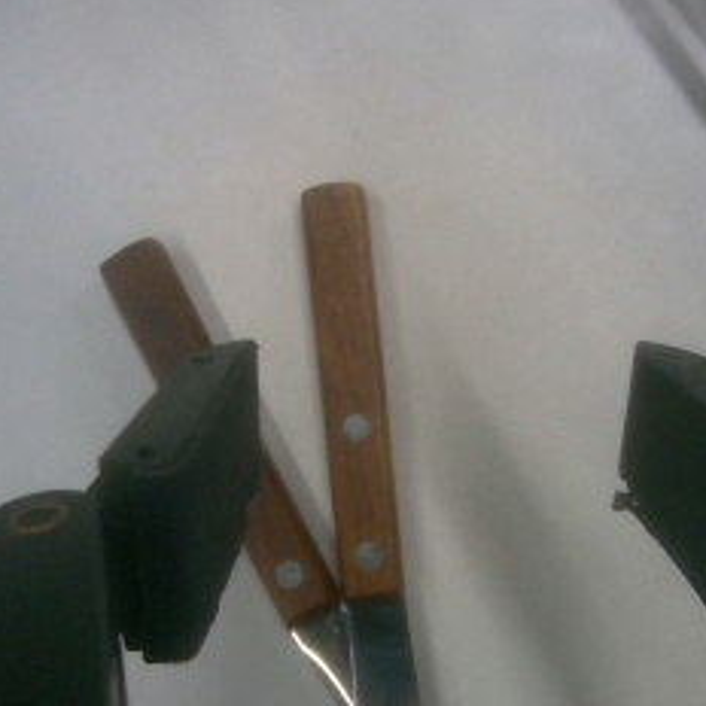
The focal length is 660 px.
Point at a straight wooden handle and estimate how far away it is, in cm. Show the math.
Position in the image: (336, 223)
Edges: (332, 187), (374, 596)
Apparent span = sqrt((374 - 332)^2 + (596 - 187)^2) = 411 px
True span ≈ 9.5 cm
Distance = focal length * true span / apparent span = 660 * 9.5 / 411 = 15.3 cm
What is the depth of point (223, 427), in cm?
8.3
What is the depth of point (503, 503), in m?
0.15
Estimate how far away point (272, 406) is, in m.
0.16
